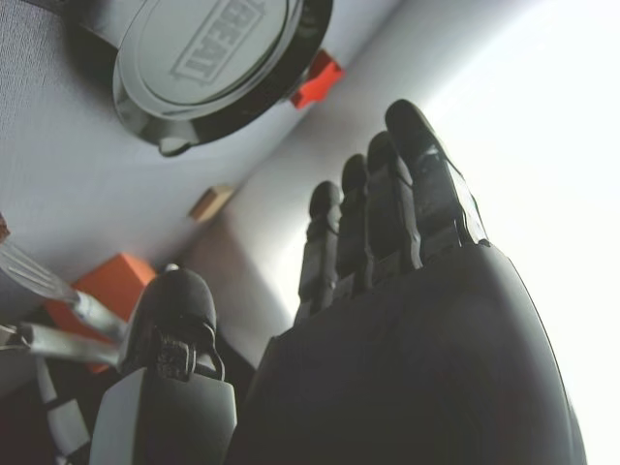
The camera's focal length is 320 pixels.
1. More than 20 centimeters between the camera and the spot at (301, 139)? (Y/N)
Y.
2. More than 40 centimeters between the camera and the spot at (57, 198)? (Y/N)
N.
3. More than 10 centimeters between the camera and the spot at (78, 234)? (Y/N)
Y.
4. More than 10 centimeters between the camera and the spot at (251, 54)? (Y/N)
Y.
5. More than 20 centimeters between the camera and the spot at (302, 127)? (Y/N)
Y.
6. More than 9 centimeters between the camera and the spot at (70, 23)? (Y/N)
Y.
